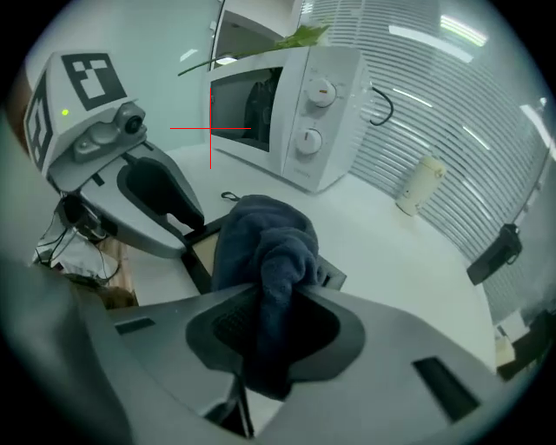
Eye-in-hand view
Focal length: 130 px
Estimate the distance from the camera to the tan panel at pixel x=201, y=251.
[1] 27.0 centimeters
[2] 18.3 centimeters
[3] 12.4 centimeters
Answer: [3] 12.4 centimeters
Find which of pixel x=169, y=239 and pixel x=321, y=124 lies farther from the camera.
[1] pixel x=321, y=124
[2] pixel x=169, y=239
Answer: [1] pixel x=321, y=124
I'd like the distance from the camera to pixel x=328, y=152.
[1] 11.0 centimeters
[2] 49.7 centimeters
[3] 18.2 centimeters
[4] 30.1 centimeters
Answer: [3] 18.2 centimeters
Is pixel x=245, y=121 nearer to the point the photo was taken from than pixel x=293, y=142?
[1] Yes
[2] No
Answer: [2] No
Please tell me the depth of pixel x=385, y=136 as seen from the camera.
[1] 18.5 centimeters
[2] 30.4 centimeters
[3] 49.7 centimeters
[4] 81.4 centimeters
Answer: [2] 30.4 centimeters
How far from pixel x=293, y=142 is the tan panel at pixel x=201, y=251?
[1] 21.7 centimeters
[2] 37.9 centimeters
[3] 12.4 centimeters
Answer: [1] 21.7 centimeters
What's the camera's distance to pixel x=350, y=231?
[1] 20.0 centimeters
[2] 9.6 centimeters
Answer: [1] 20.0 centimeters
